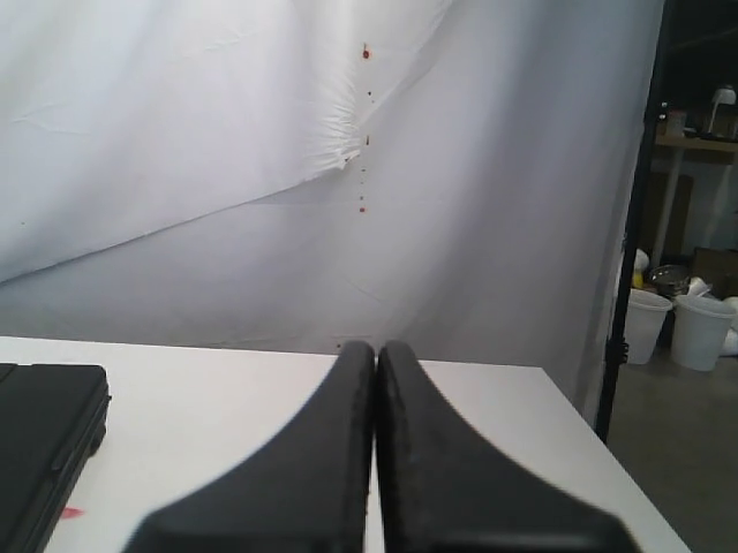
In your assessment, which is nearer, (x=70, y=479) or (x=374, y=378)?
(x=374, y=378)

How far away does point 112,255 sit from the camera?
0.949m

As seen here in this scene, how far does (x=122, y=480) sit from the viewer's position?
1.508 ft

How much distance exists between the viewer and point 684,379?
8.326 ft

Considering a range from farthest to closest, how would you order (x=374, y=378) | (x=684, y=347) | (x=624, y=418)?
(x=684, y=347) → (x=624, y=418) → (x=374, y=378)

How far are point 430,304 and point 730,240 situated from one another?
3.458 meters

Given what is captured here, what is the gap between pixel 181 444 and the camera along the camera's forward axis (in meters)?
0.516

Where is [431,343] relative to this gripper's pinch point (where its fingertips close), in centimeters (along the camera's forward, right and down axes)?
(93.0, 11.6, 13.3)

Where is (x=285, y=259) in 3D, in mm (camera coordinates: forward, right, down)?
(984, -143, 10)

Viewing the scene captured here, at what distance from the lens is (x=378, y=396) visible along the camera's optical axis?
0.098 metres

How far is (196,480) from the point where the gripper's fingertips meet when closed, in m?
0.407

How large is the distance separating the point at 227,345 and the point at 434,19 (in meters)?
0.654

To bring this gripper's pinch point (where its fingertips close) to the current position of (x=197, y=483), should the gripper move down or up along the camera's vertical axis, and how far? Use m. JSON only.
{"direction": "down", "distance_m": 0.153}

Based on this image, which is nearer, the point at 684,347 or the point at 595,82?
the point at 595,82

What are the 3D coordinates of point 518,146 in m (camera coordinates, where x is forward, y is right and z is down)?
(0.980, 0.258, -0.184)

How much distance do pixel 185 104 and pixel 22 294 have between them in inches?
16.55

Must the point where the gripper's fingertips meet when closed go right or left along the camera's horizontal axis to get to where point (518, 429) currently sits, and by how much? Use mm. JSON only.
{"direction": "right", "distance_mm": 156}

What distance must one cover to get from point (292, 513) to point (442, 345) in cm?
101.8

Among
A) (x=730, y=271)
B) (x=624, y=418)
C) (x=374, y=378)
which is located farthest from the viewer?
(x=730, y=271)

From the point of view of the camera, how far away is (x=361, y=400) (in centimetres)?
9.0

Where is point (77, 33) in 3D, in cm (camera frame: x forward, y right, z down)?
(84.9, -42.9, -32.6)

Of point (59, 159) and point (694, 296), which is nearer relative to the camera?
point (59, 159)

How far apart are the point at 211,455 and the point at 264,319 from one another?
511 mm

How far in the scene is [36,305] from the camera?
3.153 feet

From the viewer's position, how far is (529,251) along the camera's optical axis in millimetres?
1025

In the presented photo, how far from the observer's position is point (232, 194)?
94.4cm

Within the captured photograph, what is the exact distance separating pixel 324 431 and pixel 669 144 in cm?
395.4
